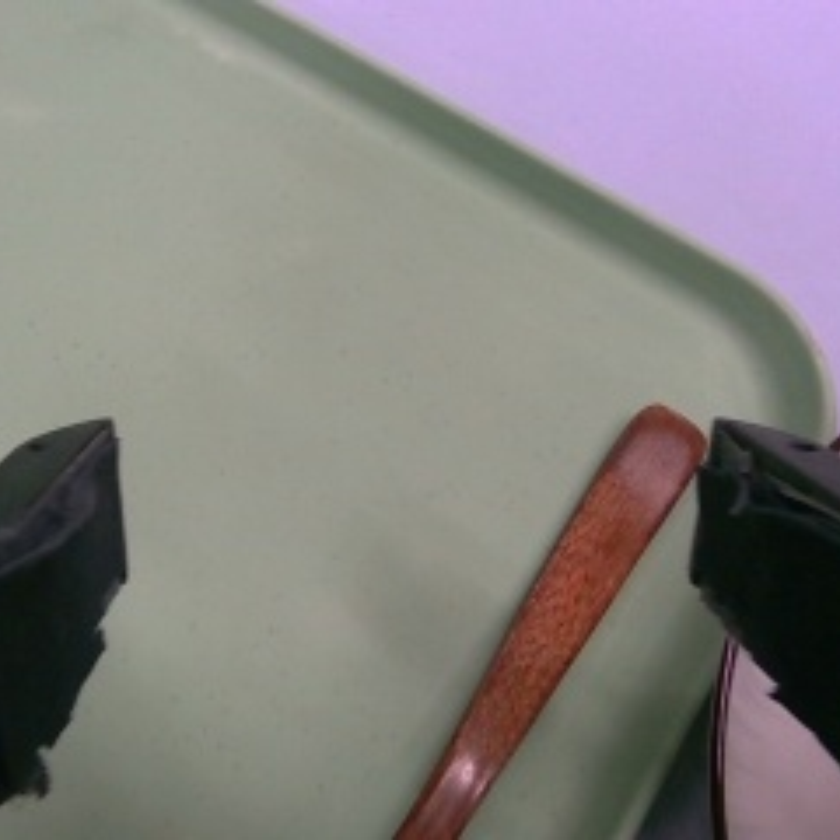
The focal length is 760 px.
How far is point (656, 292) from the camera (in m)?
0.179
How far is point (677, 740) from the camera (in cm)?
13.2
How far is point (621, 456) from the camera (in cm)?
15.8
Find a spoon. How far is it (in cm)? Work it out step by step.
Position in the image: (558, 614)
Endpoints: (518, 613), (580, 651)
Size in the image = √((580 - 518)² + (651 - 613)²) = 73 px
Actual size ≈ 1.3 cm
Distance from the camera = focal length × actual size / size in the image = 760 × 1.3 / 73 = 13.5 cm
